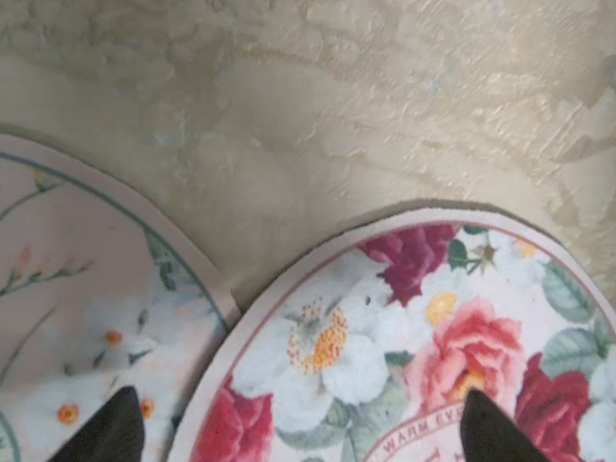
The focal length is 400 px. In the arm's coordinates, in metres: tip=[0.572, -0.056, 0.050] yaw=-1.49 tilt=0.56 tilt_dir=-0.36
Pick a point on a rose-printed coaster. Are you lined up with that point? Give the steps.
Rose-printed coaster: pixel (443, 303)
Spot straight below the gripper: (299, 374)
Error right in the picture ≈ 0.048 m
Error up in the picture ≈ 0.016 m
Picture right, in the arm's axes = (cos(yaw), sin(yaw)) = (cos(-1.49), sin(-1.49)) = (0.081, -0.997)
Picture up, in the arm's axes = (-sin(yaw), cos(yaw)) = (0.997, 0.081)
Move = error right × picture right + error up × picture up = 0.048 × (0.081, -0.997) + 0.016 × (0.997, 0.081) = (0.020, -0.047) m
New position = tip + move = (0.572, -0.056) + (0.020, -0.047) = (0.592, -0.103) m
Distance to move = √(0.020² + (-0.047)²) = 0.051 m
Lined up (within 0.02 m)? 0.051 ≥ 0.02, so no
